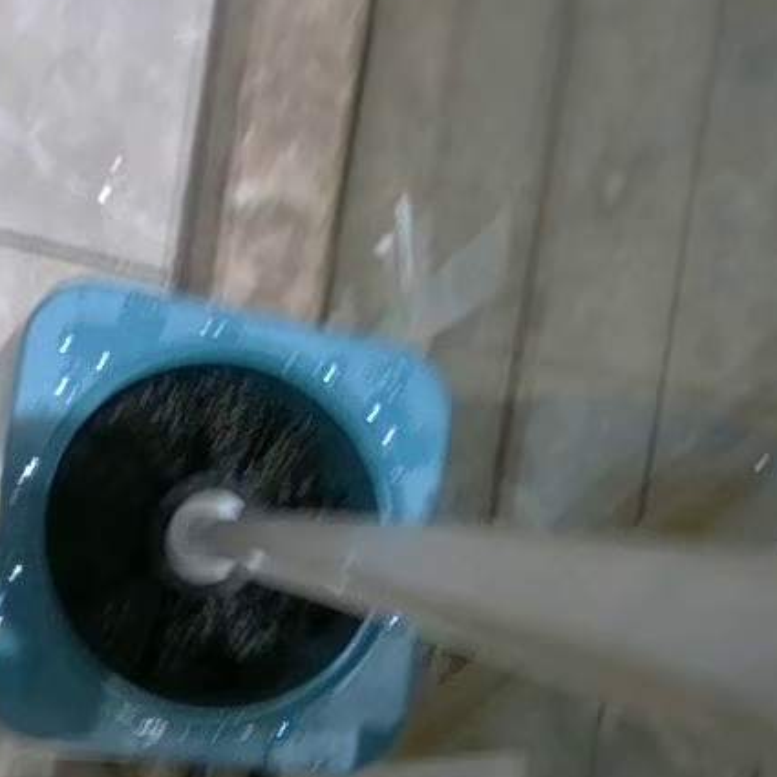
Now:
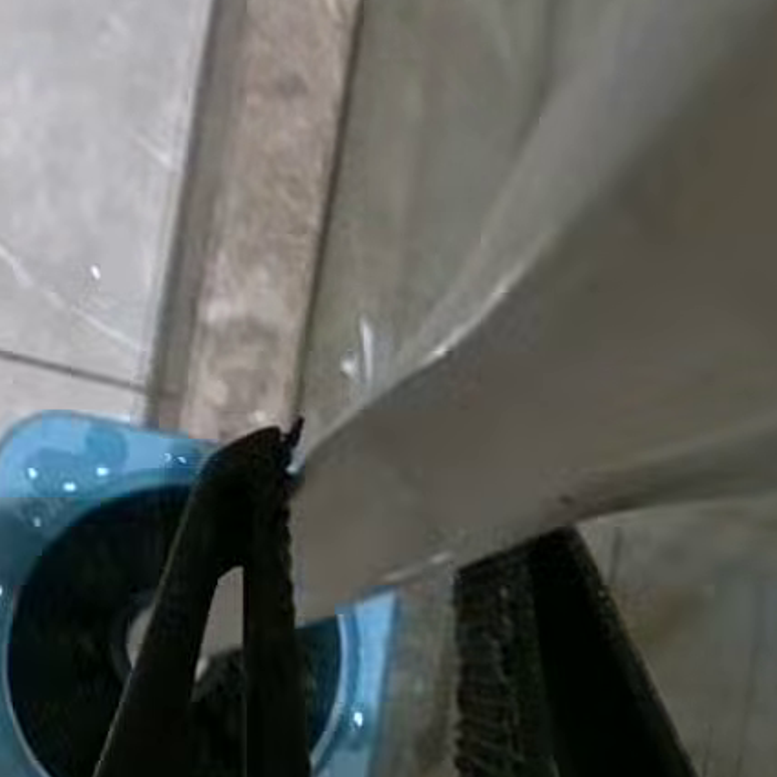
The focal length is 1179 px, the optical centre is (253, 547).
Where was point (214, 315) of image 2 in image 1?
[242, 198]
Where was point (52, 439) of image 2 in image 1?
[83, 311]
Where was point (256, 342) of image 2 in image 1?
[287, 225]
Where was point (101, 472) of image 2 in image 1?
[135, 346]
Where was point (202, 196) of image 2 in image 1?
[227, 74]
